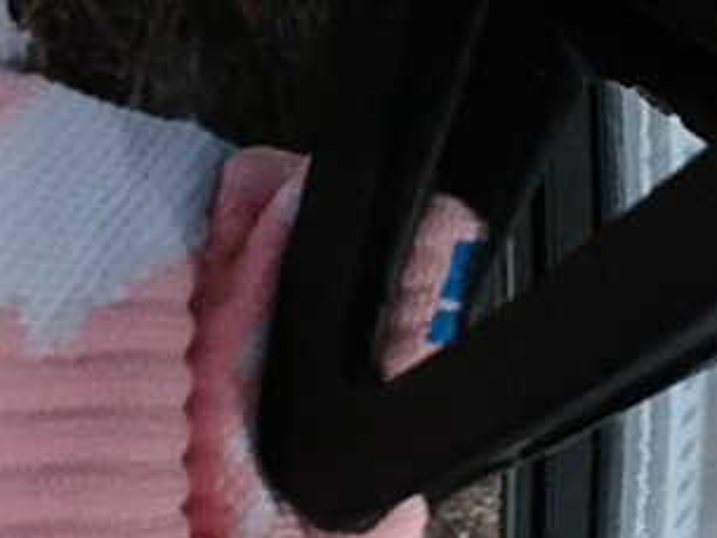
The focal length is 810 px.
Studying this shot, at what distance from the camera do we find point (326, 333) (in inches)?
3.07

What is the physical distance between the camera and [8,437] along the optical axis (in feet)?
0.202

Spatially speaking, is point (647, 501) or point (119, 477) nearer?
point (119, 477)

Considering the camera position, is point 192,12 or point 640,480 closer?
point 192,12

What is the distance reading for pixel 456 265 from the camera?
86mm

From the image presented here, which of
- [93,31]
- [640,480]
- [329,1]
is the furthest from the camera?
[640,480]

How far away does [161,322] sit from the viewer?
0.242 feet

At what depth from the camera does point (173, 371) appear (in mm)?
75

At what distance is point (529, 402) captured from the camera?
66mm

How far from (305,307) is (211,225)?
12 millimetres

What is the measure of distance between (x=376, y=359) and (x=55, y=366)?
1.24 inches

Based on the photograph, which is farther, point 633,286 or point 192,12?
point 192,12

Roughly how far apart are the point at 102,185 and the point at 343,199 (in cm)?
2.2

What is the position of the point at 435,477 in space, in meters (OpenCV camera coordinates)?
(0.007, 0.019, 0.072)

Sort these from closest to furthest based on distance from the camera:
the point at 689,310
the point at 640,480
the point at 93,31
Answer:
the point at 689,310
the point at 93,31
the point at 640,480

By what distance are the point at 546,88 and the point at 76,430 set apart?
0.062 m

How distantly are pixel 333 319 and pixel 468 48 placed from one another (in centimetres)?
3.1

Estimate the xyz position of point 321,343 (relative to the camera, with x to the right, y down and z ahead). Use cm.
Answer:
(-0.4, 0.7, 7.8)

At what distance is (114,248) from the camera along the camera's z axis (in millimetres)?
69

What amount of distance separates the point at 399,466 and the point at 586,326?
23mm

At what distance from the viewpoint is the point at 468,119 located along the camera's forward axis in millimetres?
85

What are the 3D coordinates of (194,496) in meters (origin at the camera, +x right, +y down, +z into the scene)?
(-0.016, 0.022, 0.077)

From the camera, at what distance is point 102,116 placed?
6.9 centimetres
